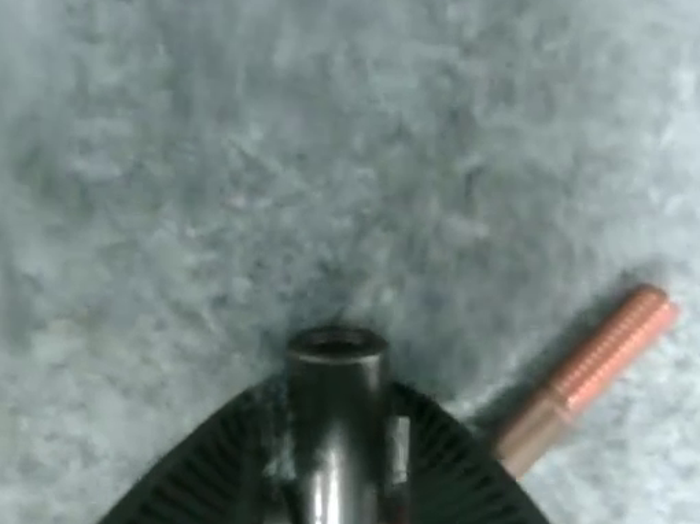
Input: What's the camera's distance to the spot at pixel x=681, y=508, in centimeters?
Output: 14.0 centimeters.
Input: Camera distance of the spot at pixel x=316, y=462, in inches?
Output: 4.5 inches.
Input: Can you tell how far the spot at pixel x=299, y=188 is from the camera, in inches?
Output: 5.1 inches.
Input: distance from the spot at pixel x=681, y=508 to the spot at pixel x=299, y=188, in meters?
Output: 0.114 meters.
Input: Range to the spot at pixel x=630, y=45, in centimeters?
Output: 12.3 centimeters.
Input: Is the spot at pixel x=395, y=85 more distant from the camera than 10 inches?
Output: No.
